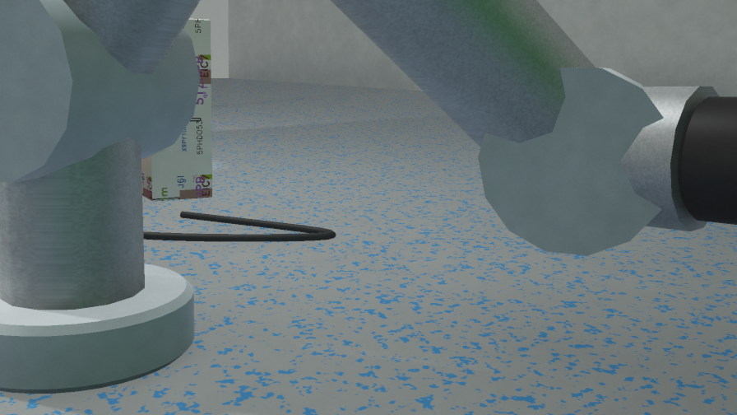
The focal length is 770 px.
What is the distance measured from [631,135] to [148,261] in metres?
0.399

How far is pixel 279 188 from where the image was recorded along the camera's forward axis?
993 millimetres

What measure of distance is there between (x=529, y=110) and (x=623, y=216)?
0.073 metres

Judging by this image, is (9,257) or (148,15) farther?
(9,257)

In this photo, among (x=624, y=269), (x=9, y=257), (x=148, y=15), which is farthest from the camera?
(x=624, y=269)

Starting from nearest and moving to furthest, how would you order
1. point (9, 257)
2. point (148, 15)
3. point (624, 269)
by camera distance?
point (148, 15) < point (9, 257) < point (624, 269)

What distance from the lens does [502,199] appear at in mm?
415

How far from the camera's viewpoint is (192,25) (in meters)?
0.868

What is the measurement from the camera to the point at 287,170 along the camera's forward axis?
3.795 ft

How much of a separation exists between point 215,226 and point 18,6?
42.6 cm

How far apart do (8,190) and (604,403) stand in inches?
12.45

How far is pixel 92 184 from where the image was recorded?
389mm

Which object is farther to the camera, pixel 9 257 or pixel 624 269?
pixel 624 269

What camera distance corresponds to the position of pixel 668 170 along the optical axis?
1.232ft

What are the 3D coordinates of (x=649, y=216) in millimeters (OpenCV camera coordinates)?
(143, 4, 391)

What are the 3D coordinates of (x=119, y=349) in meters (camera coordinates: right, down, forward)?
(-0.124, 0.071, 0.384)

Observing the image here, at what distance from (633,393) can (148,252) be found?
41.6cm

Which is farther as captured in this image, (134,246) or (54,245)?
(134,246)

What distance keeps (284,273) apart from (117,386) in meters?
0.223

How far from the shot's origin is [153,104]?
40.6 centimetres

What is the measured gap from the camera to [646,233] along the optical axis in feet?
2.564

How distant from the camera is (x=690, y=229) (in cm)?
39.9

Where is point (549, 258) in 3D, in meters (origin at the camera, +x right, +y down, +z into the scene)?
(0.158, 0.044, 0.670)
